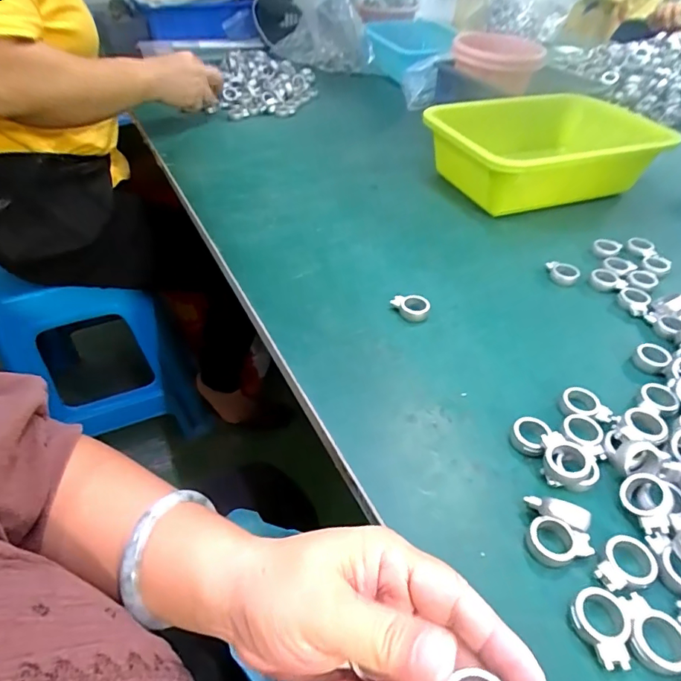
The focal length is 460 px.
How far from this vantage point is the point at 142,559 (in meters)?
0.229

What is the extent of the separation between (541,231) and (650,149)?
158mm

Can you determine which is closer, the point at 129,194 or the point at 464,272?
the point at 464,272

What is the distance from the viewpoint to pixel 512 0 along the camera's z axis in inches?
48.17

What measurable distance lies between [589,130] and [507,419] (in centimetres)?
54.2

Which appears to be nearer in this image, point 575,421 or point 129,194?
point 575,421

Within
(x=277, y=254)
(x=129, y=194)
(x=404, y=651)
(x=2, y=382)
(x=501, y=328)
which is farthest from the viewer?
(x=129, y=194)

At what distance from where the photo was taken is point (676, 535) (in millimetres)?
255

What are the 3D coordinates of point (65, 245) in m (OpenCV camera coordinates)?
(-0.412, -0.142, 0.695)

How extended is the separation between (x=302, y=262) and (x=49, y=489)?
286 mm

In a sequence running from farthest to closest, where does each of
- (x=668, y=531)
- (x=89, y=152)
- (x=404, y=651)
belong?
(x=89, y=152) > (x=668, y=531) > (x=404, y=651)

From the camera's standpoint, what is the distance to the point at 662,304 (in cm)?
41.3

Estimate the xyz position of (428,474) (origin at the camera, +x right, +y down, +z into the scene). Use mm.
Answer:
(57, 86, 297)

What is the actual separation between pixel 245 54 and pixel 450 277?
684mm

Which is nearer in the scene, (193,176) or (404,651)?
(404,651)

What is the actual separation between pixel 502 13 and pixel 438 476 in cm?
140.5

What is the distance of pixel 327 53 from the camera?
1.103 metres

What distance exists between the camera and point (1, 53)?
1.637 ft

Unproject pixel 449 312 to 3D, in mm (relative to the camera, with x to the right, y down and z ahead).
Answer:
(100, -25, 420)

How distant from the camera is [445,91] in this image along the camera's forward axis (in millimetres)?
888

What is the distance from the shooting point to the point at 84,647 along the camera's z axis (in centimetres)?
17.6

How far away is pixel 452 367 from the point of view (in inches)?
14.43

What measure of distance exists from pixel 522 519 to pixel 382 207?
38.8 centimetres
